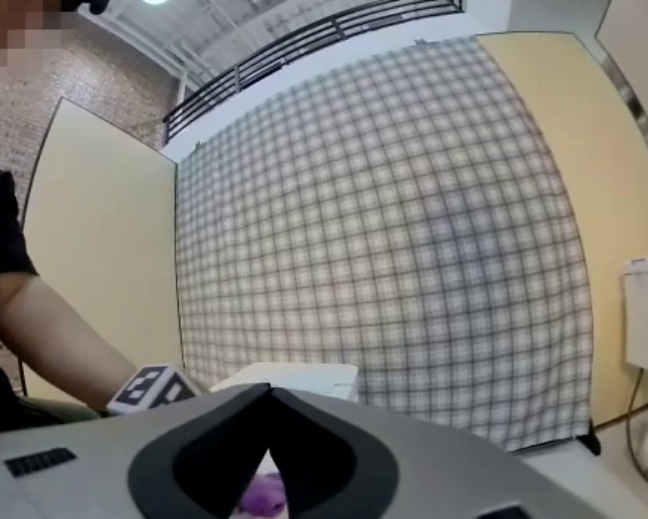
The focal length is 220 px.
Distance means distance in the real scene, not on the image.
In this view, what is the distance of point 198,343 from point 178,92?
4562mm

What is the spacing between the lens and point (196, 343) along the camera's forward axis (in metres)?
1.070

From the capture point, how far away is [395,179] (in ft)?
2.741

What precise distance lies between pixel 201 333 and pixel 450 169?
1380 millimetres

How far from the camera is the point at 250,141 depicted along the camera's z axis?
107.6 cm

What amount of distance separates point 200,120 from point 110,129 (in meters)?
1.938

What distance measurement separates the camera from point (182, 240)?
120.4 cm

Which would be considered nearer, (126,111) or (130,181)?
(130,181)

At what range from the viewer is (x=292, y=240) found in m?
0.923

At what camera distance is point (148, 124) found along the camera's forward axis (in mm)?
2435

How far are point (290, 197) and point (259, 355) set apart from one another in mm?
713

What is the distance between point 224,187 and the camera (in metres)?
1.109

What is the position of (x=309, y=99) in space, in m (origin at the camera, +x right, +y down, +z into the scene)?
(-0.041, -0.788, 0.989)

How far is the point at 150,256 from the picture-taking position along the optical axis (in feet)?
3.342

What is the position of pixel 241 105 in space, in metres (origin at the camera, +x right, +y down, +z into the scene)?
(-0.833, -1.728, 2.110)

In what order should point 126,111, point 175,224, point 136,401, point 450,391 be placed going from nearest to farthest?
point 136,401 → point 450,391 → point 175,224 → point 126,111

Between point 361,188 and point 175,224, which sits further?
point 175,224
